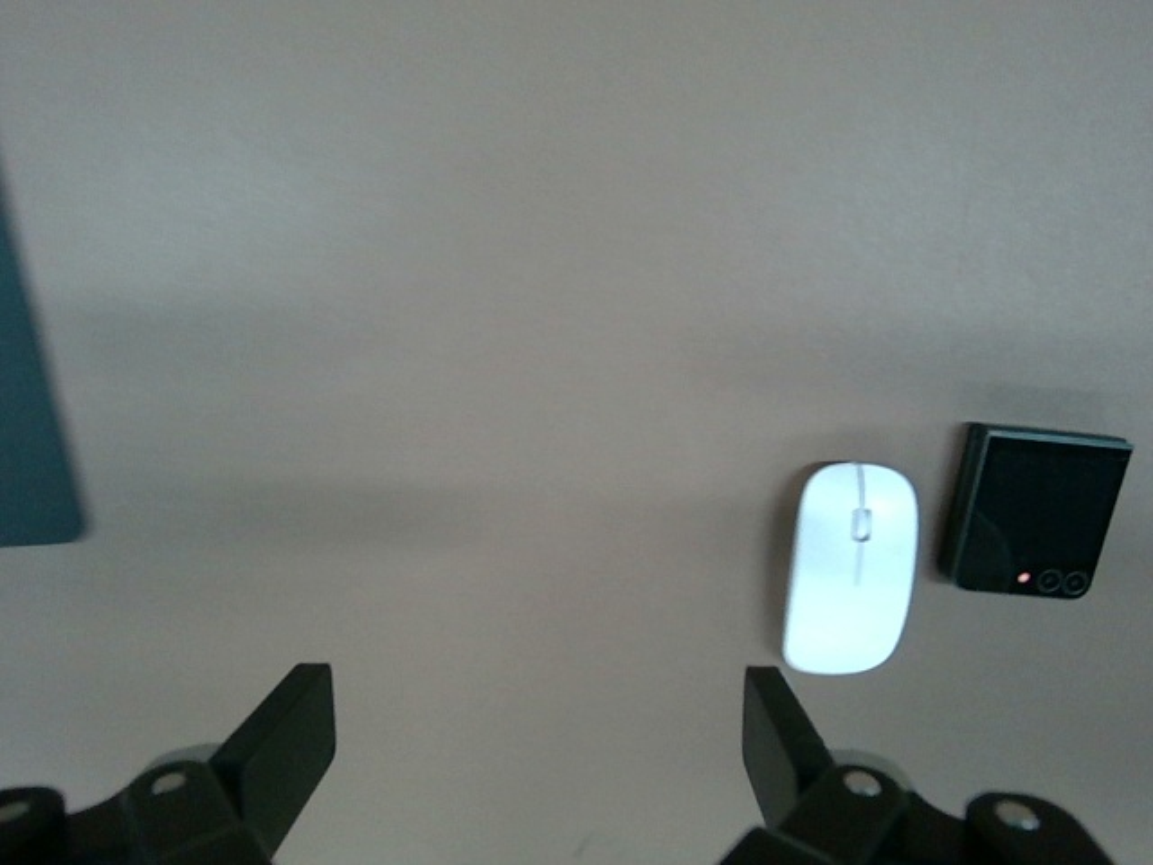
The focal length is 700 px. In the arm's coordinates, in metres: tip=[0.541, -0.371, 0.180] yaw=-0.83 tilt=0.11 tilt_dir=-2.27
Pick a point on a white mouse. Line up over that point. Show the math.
White mouse: at (854, 550)
Where the gripper would land: (555, 492)
Offset right in the picture ≈ 0.143 m
Offset up in the picture ≈ -0.026 m
Picture right, in the arm's axes = (cos(yaw), sin(yaw)) = (cos(-0.83), sin(-0.83)) = (0.675, -0.738)
Picture up, in the arm's axes = (-sin(yaw), cos(yaw)) = (0.738, 0.675)
Move = offset right × picture right + offset up × picture up = 0.143 × (0.675, -0.738) + (-0.026) × (0.738, 0.675) = (0.077, -0.123) m
New position = tip + move = (0.541, -0.371) + (0.077, -0.123) = (0.618, -0.494) m
Distance to move = √(0.077² + (-0.123)²) = 0.145 m
Lined up already (within 0.02 m)? 0.145 ≥ 0.02, so no
